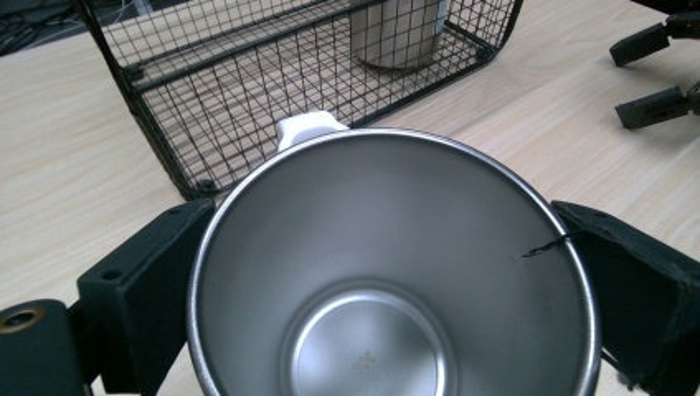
camera depth of the surface at (x=33, y=259):
23.1 centimeters
pixel of the shiny steel cup:
(x=388, y=279)
the surface at (x=76, y=193) distance from the surface at (x=507, y=88):
37.1 centimeters
